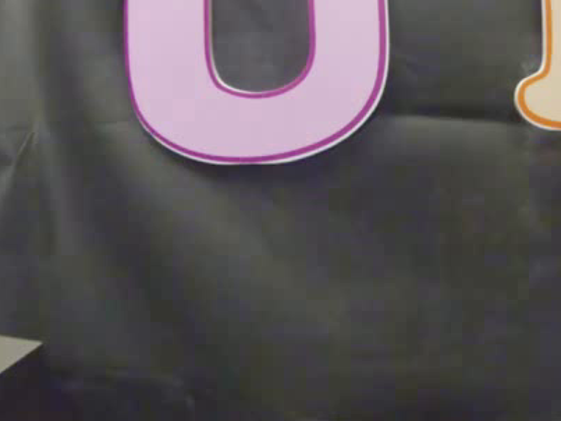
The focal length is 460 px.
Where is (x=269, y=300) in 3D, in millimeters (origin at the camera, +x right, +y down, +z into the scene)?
(-12, 100, 438)

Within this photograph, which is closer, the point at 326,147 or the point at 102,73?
the point at 326,147

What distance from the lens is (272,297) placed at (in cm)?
43.7

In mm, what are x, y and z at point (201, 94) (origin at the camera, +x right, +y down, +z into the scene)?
(-74, -121, 400)

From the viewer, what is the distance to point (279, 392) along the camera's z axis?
18.11 inches

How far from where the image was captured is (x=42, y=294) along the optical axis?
51.1 cm

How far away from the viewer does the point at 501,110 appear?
1.094ft

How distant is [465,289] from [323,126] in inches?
8.22

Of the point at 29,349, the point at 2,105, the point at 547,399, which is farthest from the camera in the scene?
the point at 2,105

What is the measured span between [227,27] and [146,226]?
0.771 ft

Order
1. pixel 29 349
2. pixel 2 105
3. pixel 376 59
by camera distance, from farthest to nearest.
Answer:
pixel 2 105 > pixel 376 59 > pixel 29 349

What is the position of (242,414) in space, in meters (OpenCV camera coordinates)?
(-0.052, 0.267, 0.480)

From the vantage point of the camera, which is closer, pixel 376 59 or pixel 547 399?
pixel 376 59

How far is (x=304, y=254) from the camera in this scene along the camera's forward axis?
16.43 inches

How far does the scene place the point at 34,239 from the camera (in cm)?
49.4

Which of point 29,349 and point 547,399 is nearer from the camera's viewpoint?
point 29,349

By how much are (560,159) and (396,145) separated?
143 millimetres

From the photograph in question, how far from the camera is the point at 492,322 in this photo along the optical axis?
381 mm

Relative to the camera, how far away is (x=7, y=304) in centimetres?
51.9

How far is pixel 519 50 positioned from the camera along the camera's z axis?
313 millimetres

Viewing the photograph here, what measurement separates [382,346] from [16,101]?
1.689 ft

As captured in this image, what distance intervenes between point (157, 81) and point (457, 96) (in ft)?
0.878

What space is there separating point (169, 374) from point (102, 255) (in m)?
0.175
